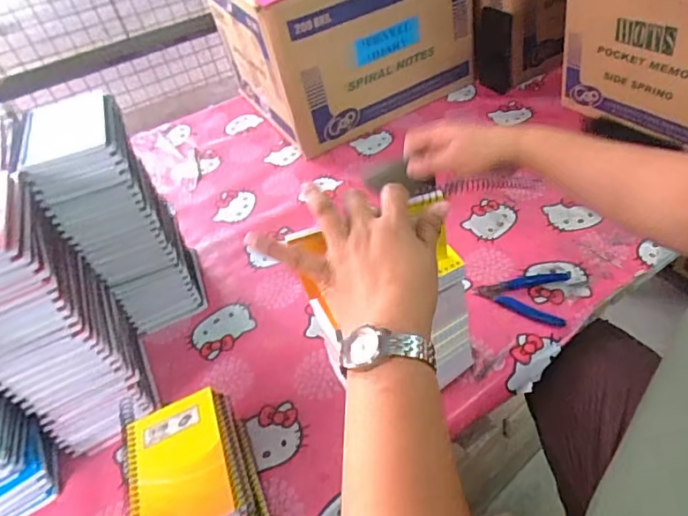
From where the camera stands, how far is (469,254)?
2.434 feet

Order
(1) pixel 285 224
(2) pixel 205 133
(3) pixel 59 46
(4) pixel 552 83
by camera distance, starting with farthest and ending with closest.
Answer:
(3) pixel 59 46 → (2) pixel 205 133 → (4) pixel 552 83 → (1) pixel 285 224

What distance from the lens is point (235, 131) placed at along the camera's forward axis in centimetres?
110.0

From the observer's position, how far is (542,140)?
50.7 cm

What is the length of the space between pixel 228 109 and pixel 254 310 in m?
0.576

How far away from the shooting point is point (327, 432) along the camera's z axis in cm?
60.4

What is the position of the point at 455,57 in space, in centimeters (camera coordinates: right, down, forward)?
(22.2, -39.9, 99.1)

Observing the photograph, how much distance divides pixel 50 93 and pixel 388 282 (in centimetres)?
180.6

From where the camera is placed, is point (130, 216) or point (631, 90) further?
point (631, 90)

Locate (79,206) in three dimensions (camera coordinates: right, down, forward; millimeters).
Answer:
(-281, -59, 614)

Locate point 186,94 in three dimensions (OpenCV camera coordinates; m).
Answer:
(-0.568, -0.604, 1.975)

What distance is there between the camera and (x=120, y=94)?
188.2cm

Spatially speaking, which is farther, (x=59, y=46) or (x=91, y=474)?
(x=59, y=46)

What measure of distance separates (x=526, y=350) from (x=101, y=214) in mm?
508

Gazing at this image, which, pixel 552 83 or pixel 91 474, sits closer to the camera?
pixel 91 474

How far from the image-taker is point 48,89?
1780 millimetres

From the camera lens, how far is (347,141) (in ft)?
3.239

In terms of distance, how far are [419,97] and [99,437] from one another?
2.465ft

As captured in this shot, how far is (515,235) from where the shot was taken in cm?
74.5

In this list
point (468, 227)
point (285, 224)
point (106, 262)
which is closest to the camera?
point (106, 262)

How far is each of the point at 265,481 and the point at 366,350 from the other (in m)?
0.316

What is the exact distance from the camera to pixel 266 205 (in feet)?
3.013

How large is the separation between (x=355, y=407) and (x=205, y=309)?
1.622 ft
